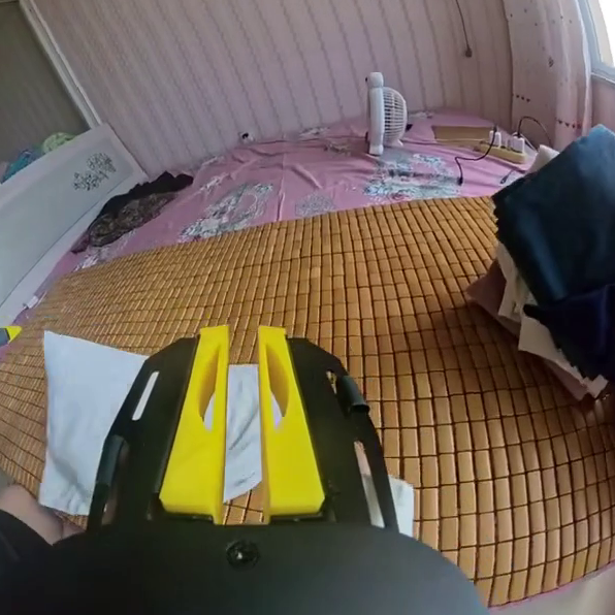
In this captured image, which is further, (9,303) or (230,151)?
(230,151)

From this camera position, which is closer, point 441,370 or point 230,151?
point 441,370

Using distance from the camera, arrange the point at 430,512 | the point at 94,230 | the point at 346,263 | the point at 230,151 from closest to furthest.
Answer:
the point at 430,512, the point at 346,263, the point at 94,230, the point at 230,151

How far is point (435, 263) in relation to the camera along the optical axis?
0.60 metres

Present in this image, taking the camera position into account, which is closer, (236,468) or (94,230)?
(236,468)

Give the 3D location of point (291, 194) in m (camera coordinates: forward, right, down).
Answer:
(0.980, -0.045, -0.394)

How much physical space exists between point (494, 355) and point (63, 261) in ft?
5.67

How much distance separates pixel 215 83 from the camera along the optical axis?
144.3 centimetres

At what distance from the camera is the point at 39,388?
54.8 centimetres

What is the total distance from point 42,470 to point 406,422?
27.74 inches

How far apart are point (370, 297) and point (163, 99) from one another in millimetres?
1918

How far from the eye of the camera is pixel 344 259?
66.3 cm

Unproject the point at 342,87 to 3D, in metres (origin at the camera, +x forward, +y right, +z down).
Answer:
(1.498, 0.274, -1.323)

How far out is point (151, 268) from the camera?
83.6cm

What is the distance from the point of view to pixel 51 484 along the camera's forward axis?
34.4 centimetres

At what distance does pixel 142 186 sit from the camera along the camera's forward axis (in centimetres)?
144.5

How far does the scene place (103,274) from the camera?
920mm

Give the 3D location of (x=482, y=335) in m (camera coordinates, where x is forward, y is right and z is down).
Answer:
(0.451, 0.297, 0.042)

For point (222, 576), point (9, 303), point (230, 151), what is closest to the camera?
point (222, 576)

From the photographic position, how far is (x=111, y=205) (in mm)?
1317

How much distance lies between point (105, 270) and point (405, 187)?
1.11 meters

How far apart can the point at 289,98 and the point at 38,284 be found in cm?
178.3

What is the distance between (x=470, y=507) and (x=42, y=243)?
1.83 meters
